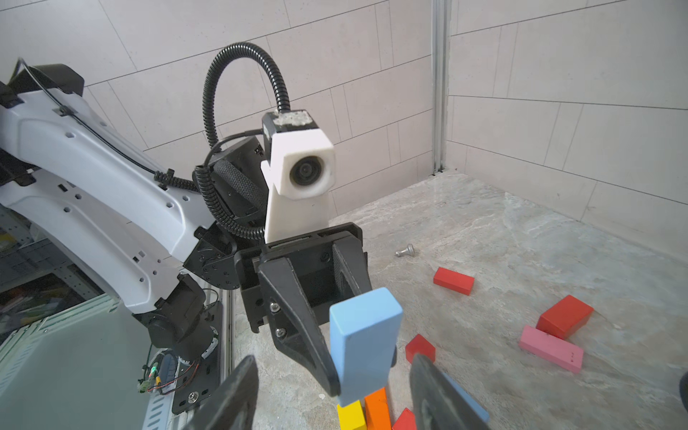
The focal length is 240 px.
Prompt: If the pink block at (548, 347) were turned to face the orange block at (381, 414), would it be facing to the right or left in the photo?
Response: Left

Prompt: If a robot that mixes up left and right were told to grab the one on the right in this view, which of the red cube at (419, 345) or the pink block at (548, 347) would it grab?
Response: The red cube

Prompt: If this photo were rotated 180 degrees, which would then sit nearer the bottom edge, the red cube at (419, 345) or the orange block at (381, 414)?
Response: The red cube

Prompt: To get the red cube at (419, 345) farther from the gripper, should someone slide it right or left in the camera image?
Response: Right

